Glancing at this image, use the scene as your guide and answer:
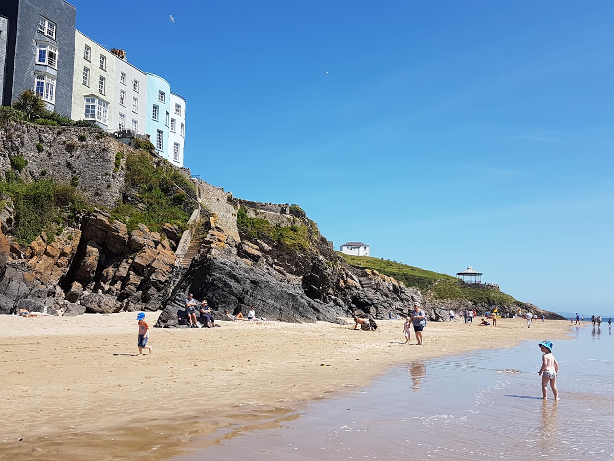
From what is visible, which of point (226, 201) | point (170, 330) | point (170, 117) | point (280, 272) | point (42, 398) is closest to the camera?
point (42, 398)

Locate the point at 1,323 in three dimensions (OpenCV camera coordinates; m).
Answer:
(-11.03, 3.35, 18.54)

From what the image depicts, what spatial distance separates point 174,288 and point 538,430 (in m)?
22.3

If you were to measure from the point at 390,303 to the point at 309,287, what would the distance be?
975 cm

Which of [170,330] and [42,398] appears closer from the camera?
[42,398]

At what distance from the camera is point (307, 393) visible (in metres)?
9.66

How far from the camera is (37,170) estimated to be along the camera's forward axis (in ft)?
112

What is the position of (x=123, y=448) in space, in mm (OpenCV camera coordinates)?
(-2076, 2470, 5814)

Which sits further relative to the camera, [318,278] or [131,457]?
[318,278]

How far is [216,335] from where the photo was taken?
18674 mm

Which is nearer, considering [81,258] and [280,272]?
[81,258]

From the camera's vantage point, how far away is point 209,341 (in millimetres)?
16815

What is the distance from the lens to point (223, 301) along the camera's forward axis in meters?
24.9

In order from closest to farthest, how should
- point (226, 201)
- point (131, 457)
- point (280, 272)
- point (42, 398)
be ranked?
point (131, 457) → point (42, 398) → point (280, 272) → point (226, 201)

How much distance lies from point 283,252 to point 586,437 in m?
37.1

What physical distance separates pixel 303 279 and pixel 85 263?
16.0 m

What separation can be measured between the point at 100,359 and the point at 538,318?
7906 centimetres

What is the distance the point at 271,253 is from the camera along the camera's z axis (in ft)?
142

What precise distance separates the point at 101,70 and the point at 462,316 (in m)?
48.7

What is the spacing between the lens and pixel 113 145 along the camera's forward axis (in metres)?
36.5

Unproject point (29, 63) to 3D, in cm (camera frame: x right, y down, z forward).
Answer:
(-2207, -1323, 4087)

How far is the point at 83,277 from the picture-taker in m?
29.5

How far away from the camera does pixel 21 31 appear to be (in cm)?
4065
